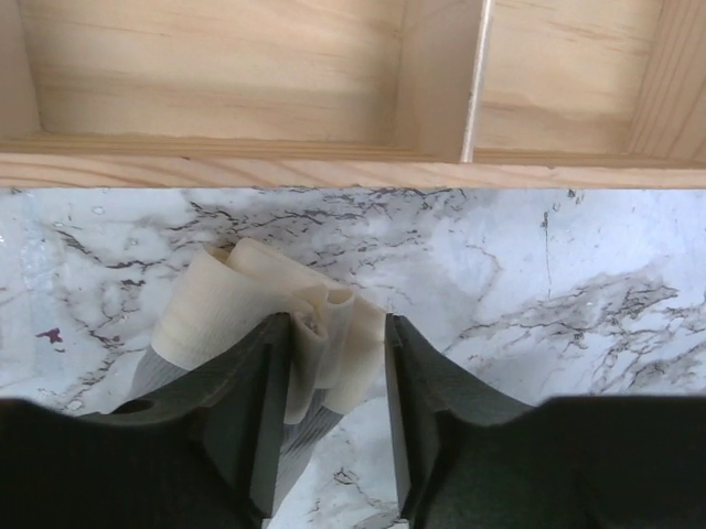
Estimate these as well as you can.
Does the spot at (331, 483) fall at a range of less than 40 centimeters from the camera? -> yes
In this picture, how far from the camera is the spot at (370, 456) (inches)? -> 8.1 inches
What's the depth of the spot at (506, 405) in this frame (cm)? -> 7.3 centimeters
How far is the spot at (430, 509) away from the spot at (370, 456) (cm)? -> 12.9 centimeters
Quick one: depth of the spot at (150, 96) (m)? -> 0.122 meters
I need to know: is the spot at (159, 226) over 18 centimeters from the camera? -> no
